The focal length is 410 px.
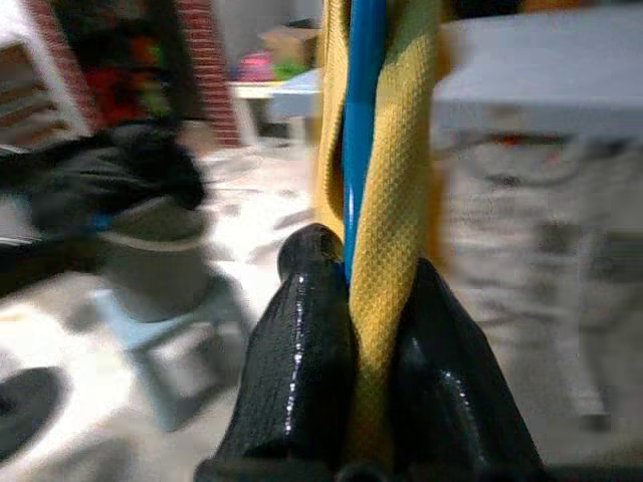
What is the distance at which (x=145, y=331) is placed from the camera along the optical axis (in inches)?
34.96

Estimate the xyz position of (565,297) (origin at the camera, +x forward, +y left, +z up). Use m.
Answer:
(1.050, -0.635, -0.158)

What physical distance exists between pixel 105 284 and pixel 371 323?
925mm

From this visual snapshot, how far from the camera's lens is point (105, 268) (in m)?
0.820

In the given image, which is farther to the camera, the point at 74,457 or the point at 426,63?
the point at 74,457

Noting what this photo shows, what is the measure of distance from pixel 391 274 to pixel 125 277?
2.901ft

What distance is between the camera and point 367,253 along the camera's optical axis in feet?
0.204

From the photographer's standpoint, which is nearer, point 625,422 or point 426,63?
point 426,63

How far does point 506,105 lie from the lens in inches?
20.30

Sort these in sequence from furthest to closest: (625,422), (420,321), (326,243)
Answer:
(625,422), (326,243), (420,321)

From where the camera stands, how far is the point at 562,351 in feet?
3.080

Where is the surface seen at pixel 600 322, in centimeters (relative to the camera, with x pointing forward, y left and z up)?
(97.2, -67.3, -20.7)

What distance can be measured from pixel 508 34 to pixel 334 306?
952mm

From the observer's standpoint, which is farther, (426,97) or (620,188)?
(620,188)

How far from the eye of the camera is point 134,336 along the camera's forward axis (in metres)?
0.885

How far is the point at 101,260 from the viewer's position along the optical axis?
0.800m

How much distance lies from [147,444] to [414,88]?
3.605 feet

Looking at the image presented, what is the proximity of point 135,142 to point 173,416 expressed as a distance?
0.614 m

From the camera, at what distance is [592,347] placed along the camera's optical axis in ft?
3.041

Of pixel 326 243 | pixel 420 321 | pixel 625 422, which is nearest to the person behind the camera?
pixel 420 321

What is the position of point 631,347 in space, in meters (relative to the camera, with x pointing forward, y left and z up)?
(0.910, -0.699, -0.250)

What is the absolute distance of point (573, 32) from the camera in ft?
2.566

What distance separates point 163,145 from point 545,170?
884 mm
